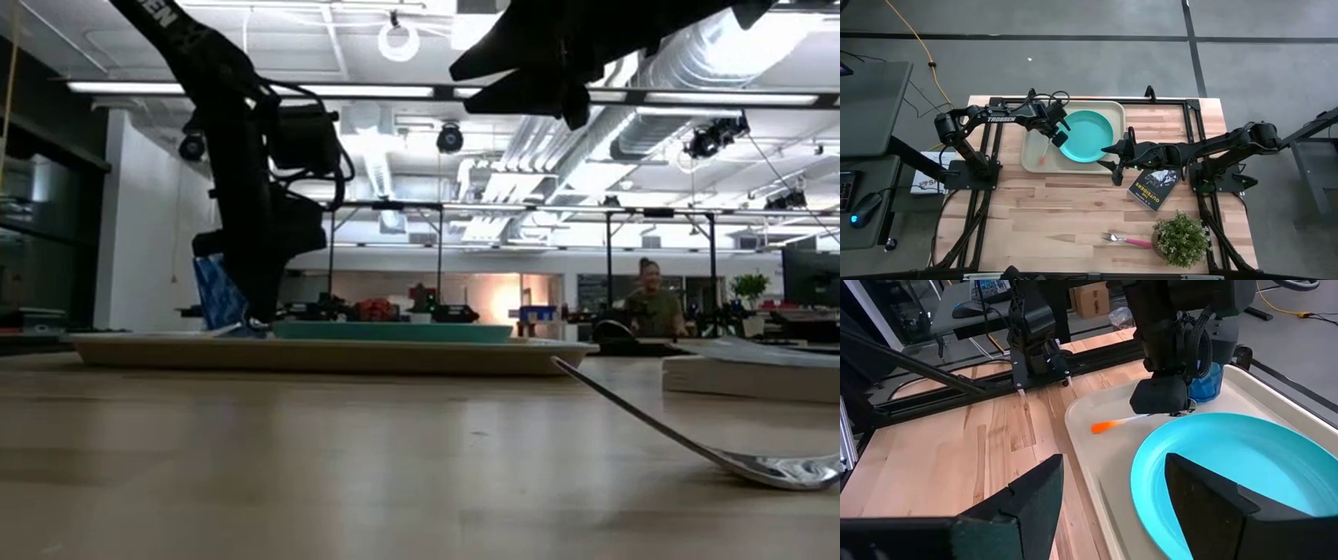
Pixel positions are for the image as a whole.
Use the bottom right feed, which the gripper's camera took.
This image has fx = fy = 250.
(1) left or right for the spoon at (1122, 423)
Solution: right
(2) How far ahead, along the approach direction, is the spoon at (1122, 423) from the gripper fingers? I need it in centimeters. Just the number.
Solution: 31.4
